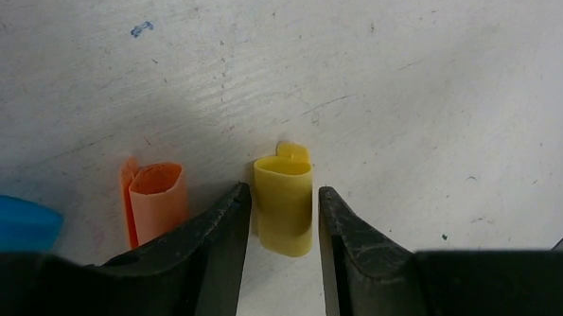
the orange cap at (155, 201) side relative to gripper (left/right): Left
